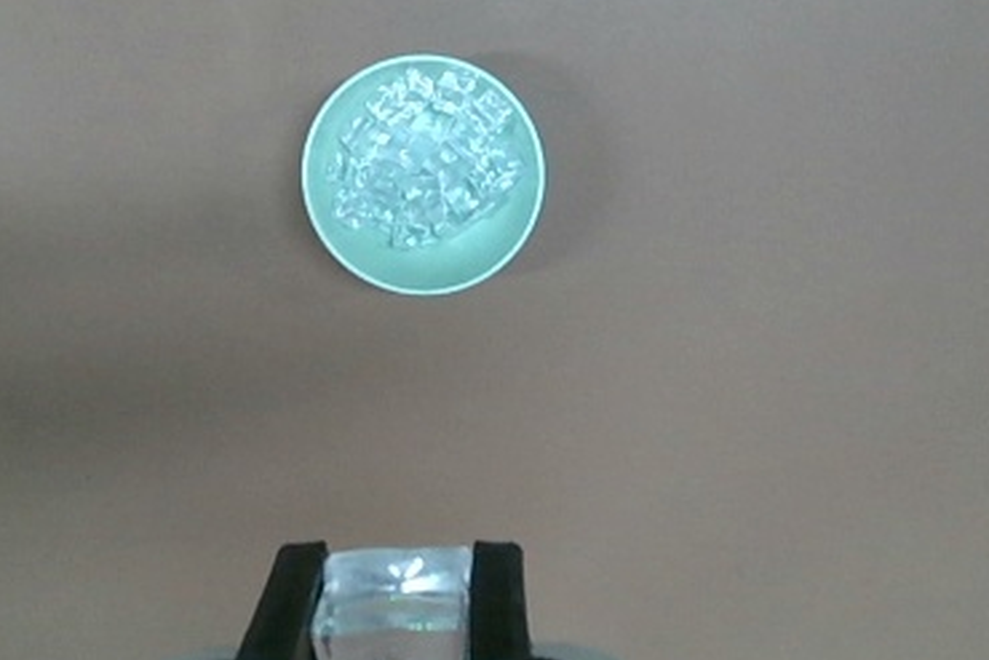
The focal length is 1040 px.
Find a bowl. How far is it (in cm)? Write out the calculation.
Position in the image: (340, 233)
Endpoints: (300, 175), (546, 175)
Apparent size = 546 - 300 = 246 px
Actual size ~ 13.8 cm
Depth = focal length * actual size / apparent size = 1040 * 13.8 / 246 = 58.3 cm
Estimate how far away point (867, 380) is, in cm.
64.6
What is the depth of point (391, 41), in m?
0.613
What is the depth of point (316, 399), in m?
0.656
